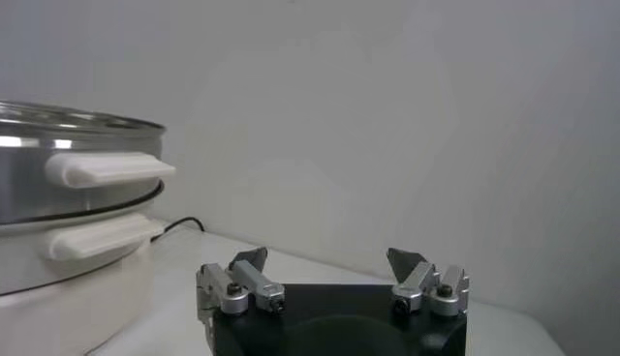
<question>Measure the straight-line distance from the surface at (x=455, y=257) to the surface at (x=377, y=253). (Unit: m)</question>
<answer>Straight line: 0.131 m.</answer>
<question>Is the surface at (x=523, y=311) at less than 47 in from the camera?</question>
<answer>yes</answer>
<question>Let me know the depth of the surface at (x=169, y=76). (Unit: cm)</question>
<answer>65.1 cm or so.</answer>
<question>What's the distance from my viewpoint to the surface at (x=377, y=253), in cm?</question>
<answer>The depth is 57.1 cm.</answer>
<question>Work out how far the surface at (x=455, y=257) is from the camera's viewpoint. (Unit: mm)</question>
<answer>About 534 mm from the camera.</answer>
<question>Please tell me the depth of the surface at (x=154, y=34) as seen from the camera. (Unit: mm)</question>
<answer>Roughly 652 mm.</answer>
